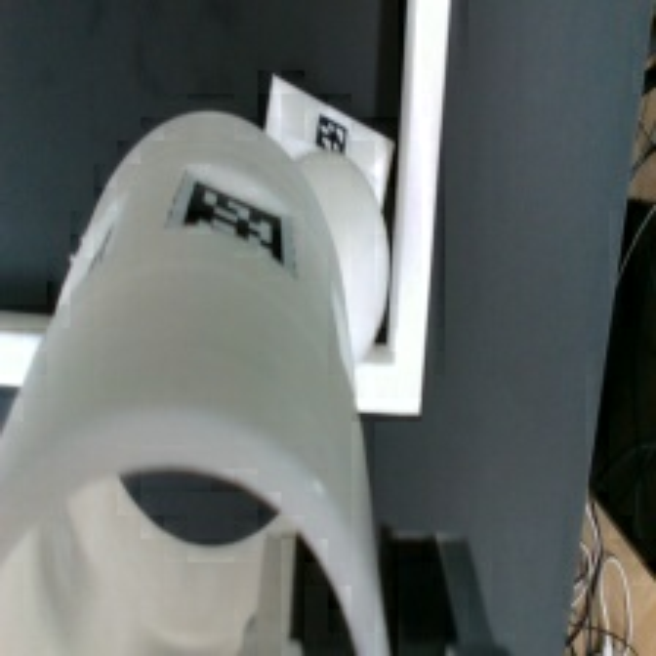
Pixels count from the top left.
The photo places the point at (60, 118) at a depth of 30.9 centimeters.
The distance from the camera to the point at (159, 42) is 30.7 centimeters.
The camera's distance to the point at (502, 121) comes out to 32.8 centimeters.
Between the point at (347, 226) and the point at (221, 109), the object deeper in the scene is the point at (221, 109).
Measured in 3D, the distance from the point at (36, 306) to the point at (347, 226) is 25.4 centimeters.
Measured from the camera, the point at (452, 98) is 32.4 centimeters away.
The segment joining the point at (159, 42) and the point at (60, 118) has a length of 7.3 centimeters.
